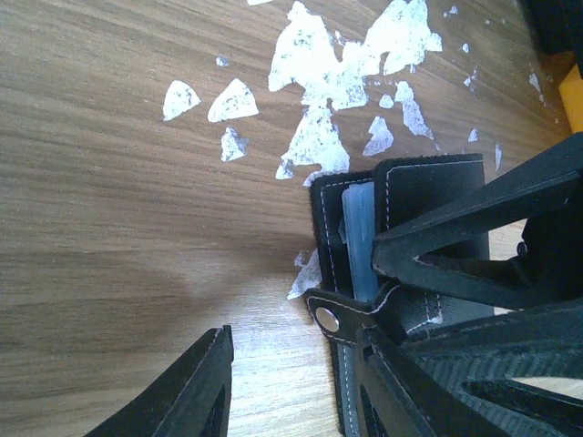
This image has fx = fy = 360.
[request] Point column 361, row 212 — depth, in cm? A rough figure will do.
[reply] about 12 cm
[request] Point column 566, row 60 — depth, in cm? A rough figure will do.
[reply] about 23 cm
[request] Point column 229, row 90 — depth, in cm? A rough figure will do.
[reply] about 11 cm
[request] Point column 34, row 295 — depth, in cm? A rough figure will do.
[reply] about 9 cm
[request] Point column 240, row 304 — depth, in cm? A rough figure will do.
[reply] about 12 cm
